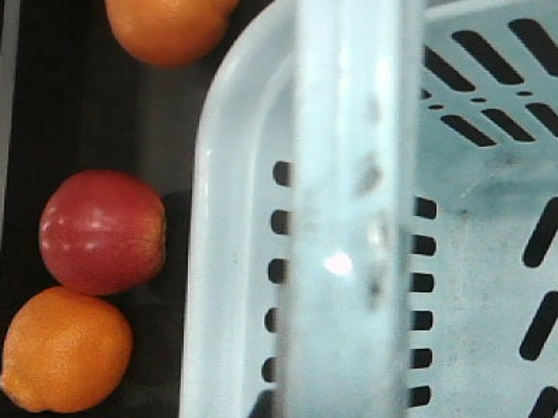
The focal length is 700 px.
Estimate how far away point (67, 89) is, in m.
0.613
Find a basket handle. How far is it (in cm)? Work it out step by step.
Pixel: (346, 374)
Edge pixels: (286, 288), (407, 293)
Span in pixels = √((407 - 286)² + (293 - 288)²) = 121 px
Physical span ≈ 1.3 cm
Distance from the camera = focal length · physical span / span in pixels = 700 · 1.3 / 121 = 7.5 cm
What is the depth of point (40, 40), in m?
0.590
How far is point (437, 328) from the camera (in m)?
0.311
